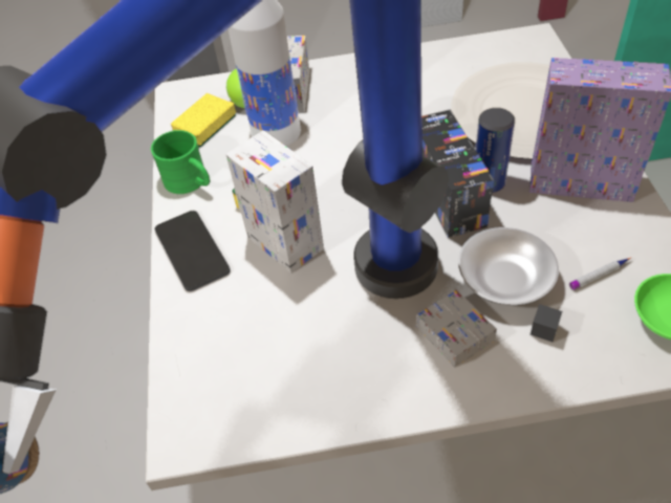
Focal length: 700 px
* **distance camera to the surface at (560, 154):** 103.5 cm.
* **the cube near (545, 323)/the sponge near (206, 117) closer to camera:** The cube.
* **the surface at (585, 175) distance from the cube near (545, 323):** 27.1 cm.
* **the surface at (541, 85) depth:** 126.5 cm.
